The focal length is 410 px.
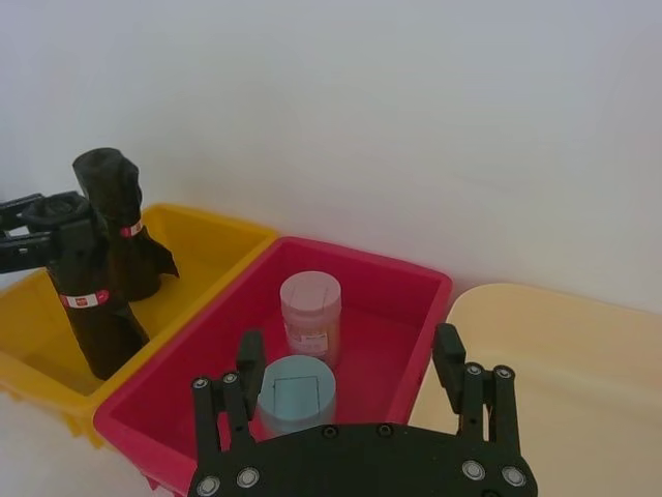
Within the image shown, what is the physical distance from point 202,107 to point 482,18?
268 millimetres

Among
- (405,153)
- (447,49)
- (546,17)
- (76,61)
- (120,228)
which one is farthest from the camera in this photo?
(76,61)

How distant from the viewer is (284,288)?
1.083ft

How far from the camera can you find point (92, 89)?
0.460 metres

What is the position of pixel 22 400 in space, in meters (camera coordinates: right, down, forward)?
(-0.258, 0.126, 0.334)

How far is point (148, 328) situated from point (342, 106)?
0.931 feet

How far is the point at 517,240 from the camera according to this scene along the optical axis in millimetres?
338

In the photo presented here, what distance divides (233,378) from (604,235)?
0.294m

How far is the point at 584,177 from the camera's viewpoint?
0.954ft

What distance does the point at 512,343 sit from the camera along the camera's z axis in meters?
0.358

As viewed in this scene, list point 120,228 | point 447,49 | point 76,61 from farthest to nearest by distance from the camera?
point 76,61 → point 120,228 → point 447,49

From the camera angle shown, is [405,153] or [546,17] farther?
[405,153]

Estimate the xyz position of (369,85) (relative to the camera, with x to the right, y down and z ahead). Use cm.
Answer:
(3.0, -13.1, 32.5)

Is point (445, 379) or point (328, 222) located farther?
point (328, 222)

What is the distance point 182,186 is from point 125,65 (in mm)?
136

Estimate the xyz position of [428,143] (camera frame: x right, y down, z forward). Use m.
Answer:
(0.078, -0.085, 0.328)

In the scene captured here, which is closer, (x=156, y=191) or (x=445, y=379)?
(x=445, y=379)

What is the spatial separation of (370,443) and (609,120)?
272 mm

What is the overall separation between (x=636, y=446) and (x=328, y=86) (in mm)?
367

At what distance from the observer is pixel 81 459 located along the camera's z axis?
0.975ft

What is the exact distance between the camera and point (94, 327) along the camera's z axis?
0.315 metres

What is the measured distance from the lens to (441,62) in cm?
29.5

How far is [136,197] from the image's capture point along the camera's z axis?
382mm
